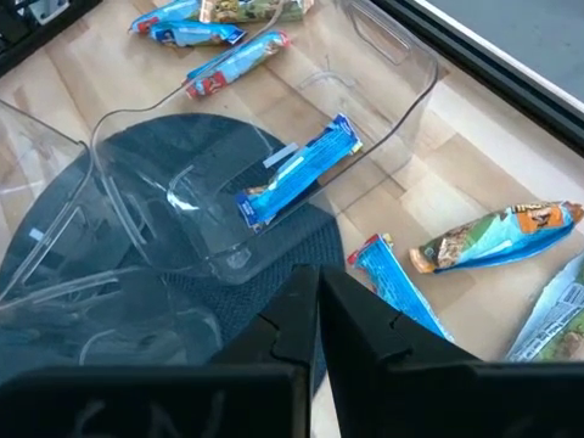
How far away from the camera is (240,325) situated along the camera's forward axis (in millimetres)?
349

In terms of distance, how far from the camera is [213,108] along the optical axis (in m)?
0.449

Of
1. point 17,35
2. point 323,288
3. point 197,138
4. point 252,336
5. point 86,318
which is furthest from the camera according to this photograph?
point 17,35

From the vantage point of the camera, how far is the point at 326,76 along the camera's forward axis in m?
0.429

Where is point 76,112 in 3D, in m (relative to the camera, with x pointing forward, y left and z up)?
(0.502, 0.278, 0.137)

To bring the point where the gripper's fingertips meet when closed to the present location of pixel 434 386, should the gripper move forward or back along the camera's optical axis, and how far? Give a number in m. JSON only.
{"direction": "back", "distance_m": 0.063}

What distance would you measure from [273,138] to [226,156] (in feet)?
0.172

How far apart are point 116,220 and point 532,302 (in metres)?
0.326

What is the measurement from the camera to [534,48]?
4.323 feet

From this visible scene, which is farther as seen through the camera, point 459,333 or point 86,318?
point 86,318

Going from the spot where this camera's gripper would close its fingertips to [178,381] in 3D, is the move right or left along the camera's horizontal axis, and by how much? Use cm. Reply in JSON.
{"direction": "left", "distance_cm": 1.9}

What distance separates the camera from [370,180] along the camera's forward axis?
0.372m

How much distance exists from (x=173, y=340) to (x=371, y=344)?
0.330 m

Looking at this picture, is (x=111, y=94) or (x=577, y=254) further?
(x=111, y=94)

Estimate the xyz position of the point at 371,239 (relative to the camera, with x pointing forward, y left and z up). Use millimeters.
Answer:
(332, -66, -17)

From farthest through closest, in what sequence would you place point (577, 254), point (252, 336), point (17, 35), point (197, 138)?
1. point (17, 35)
2. point (197, 138)
3. point (577, 254)
4. point (252, 336)

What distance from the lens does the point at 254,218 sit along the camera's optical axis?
1.184 feet

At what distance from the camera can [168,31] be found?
482 mm

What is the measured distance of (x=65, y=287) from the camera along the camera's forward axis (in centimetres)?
28.9

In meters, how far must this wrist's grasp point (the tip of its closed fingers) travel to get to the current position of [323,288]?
0.018

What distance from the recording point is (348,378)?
0.078 metres

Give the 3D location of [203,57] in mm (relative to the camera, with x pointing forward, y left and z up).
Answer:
(482, 108, 198)

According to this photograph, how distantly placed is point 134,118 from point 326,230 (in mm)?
279

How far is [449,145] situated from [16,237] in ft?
1.572

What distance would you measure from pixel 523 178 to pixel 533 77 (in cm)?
9.8

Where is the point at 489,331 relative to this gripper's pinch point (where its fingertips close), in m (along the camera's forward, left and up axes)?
(0.194, -0.142, -0.068)

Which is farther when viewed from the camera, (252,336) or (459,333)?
(459,333)
